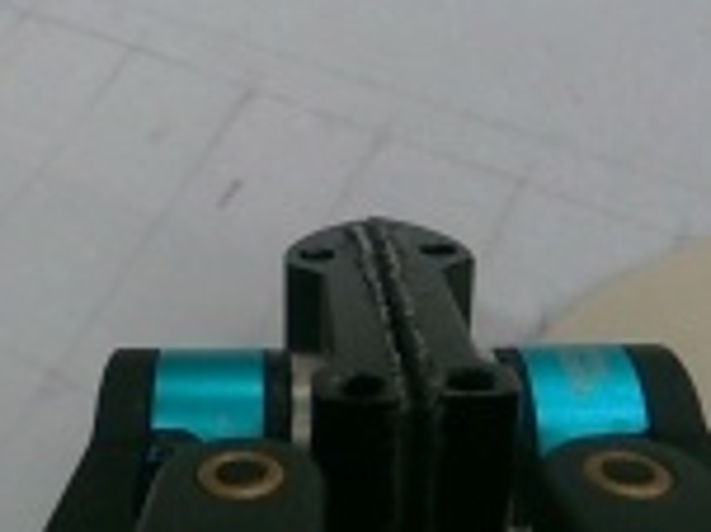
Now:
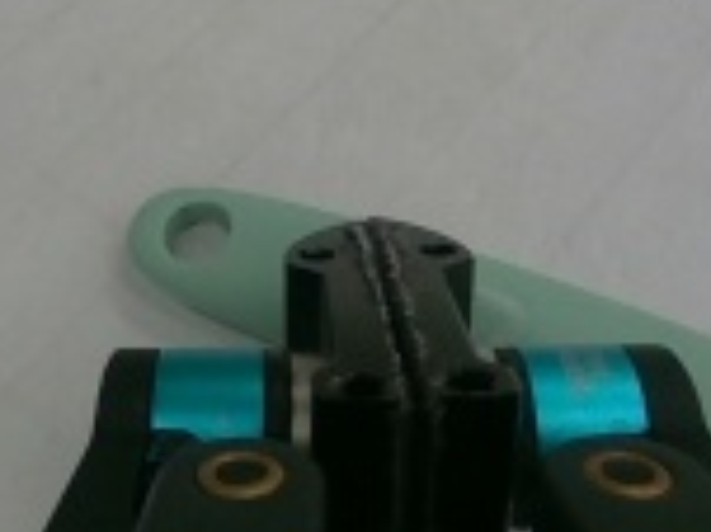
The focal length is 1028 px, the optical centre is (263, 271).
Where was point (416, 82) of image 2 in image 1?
out of view
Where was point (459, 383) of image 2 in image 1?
on the gripper
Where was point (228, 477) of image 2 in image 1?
on the gripper
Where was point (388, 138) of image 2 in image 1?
out of view
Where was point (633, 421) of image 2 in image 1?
on the gripper
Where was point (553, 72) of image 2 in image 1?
out of view
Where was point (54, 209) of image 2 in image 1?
out of view
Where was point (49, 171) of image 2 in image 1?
out of view
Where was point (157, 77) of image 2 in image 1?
out of view
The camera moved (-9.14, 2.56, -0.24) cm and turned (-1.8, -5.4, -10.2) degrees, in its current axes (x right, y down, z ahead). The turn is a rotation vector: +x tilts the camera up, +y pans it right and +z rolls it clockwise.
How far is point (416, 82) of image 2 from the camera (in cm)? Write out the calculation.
Same point in image 1: out of view, so can't triangulate
Depth by eye ≈ 13.7 cm
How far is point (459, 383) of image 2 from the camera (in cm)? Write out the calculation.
Same point in image 1: it moves with the camera, so can't triangulate
Depth by eye ≈ 7.8 cm
